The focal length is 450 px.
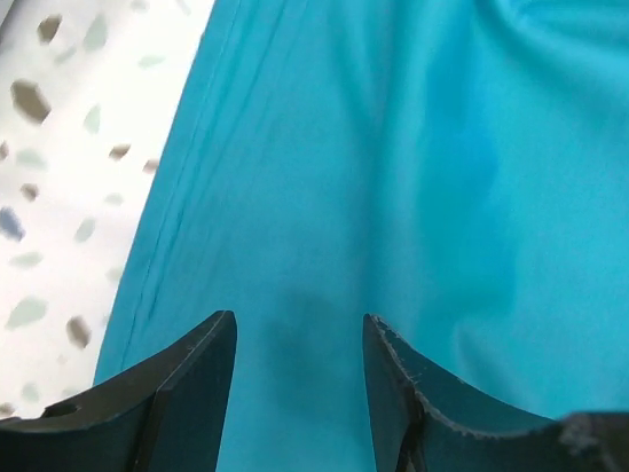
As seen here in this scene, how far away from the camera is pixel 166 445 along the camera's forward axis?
7.9 centimetres

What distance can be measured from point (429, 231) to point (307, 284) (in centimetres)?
5.7

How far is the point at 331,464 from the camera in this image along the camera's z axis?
0.626ft

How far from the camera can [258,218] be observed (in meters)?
0.195

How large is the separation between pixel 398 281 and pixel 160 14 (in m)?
0.156

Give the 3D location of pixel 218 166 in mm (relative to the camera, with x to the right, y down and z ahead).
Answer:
(-42, -30, 197)

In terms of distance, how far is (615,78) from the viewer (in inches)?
6.98

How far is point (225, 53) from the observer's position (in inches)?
7.72

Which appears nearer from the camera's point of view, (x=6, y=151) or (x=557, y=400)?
(x=557, y=400)

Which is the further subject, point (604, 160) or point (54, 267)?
point (54, 267)

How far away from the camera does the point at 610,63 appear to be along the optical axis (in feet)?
0.582

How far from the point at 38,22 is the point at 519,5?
0.683 ft

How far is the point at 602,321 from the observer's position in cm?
18.4

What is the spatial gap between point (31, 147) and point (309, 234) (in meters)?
0.132

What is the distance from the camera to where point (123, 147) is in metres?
0.200

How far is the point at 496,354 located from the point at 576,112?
0.105m

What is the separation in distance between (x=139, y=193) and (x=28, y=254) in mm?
59

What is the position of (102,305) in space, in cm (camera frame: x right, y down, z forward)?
(-9.5, 3.1, 20.1)

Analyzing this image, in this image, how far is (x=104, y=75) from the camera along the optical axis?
0.201 meters

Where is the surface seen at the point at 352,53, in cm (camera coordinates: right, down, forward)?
(1.6, -7.8, 19.2)
